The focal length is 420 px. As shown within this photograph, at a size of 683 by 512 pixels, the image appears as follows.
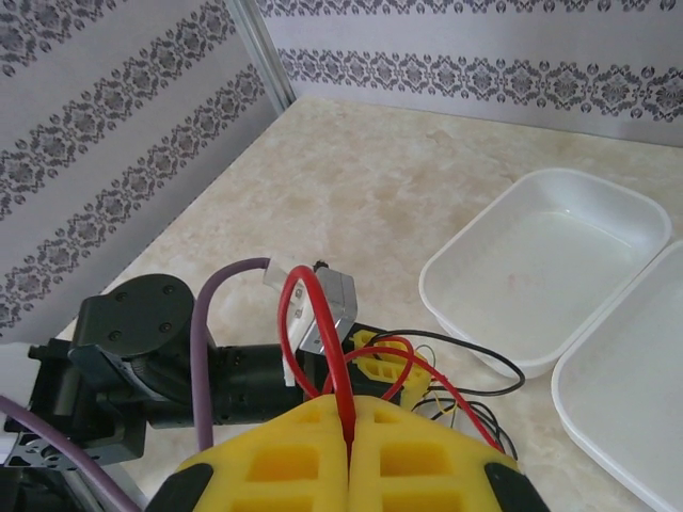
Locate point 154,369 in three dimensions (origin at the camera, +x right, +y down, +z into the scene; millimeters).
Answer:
(-104, 60, 231)

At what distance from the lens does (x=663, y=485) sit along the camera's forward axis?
33.8 centimetres

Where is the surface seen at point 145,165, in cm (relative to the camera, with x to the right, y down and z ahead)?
(-35.3, -17.0, 75.0)

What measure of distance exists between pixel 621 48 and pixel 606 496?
486 mm

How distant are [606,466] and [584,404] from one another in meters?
0.075

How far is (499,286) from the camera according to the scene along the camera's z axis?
0.489 metres

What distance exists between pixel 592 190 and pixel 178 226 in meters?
0.645

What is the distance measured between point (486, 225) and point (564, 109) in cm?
24.6

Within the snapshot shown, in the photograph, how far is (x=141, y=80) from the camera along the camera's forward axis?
699mm

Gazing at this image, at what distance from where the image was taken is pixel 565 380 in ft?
1.212

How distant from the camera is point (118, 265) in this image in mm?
769

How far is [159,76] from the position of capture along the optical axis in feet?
2.364

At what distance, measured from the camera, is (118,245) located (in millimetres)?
758

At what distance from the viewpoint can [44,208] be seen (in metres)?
0.646

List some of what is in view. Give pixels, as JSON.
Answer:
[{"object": "red cable", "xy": [321, 321]}]

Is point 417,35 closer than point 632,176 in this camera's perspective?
No

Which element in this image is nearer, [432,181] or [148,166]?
[432,181]

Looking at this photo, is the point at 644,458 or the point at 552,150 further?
the point at 552,150
